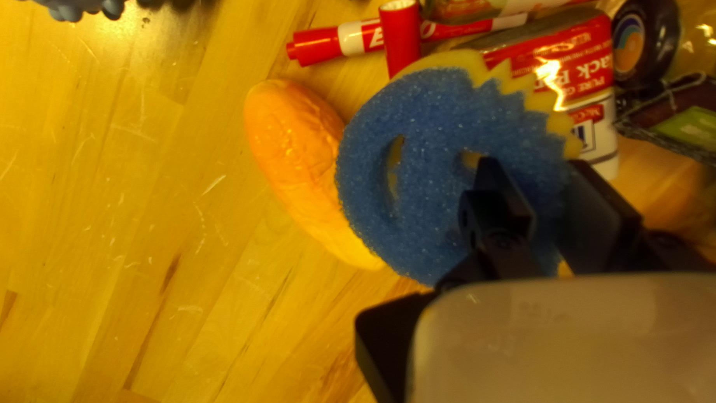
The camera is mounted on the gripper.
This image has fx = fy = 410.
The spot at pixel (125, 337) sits 33.1 cm from the camera.
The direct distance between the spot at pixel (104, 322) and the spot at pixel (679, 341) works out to 36.7 cm.
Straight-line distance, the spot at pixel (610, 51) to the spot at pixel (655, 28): 1.7 cm.
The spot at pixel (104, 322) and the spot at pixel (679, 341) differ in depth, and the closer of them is the spot at pixel (679, 341).
